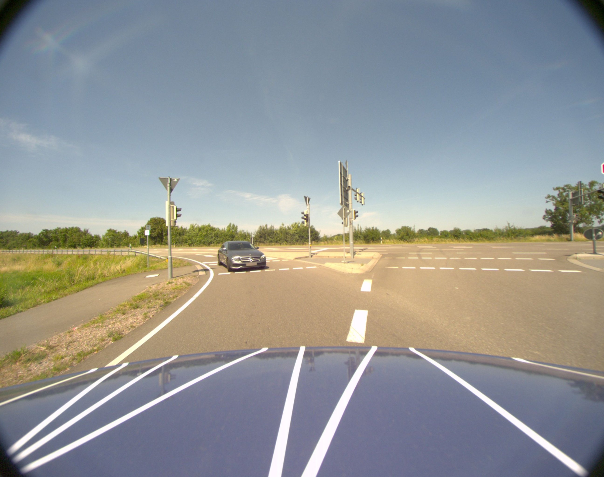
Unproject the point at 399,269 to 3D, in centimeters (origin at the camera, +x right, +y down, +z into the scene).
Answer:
(443, 132, 977)

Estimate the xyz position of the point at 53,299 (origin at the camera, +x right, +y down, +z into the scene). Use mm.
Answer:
(-8718, 2047, 7393)

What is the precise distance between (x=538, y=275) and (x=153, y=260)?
24.3m

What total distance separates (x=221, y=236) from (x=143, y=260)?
37.2m

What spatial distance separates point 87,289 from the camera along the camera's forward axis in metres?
8.67

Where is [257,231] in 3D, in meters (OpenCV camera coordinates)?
(-10.06, -2.00, 46.84)

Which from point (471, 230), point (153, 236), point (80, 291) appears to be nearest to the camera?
point (80, 291)

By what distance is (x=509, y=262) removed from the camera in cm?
1042

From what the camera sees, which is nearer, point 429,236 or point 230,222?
point 429,236

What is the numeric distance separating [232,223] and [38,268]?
3265 cm

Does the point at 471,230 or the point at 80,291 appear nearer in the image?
the point at 80,291

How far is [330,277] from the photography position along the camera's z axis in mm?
8461

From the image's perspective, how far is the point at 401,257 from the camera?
14441mm

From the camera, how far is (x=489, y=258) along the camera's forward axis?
1189 centimetres

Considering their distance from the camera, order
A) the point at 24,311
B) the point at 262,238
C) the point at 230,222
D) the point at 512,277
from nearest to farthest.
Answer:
the point at 24,311
the point at 512,277
the point at 262,238
the point at 230,222

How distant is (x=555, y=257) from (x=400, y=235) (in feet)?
79.3

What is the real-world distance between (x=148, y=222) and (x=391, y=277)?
7438 cm

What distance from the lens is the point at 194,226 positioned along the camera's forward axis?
201 feet

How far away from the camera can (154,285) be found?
883cm

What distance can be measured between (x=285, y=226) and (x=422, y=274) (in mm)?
37794

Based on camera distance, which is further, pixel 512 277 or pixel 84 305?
pixel 512 277

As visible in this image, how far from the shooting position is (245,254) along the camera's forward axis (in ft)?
35.2

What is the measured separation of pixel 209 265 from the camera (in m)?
14.0
